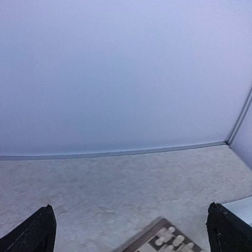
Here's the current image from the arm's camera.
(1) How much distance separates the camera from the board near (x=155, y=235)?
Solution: 37.5 centimetres.
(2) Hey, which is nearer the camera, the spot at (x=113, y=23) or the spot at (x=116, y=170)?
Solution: The spot at (x=113, y=23).
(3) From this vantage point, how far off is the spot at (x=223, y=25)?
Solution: 51.8 centimetres.
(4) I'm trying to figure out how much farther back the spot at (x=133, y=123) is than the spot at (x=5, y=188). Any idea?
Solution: 21.4 centimetres.
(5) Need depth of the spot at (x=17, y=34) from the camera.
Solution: 36.7 centimetres.
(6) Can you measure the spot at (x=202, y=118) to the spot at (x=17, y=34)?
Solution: 72.2 centimetres.
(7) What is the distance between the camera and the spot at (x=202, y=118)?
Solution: 73.4 centimetres.
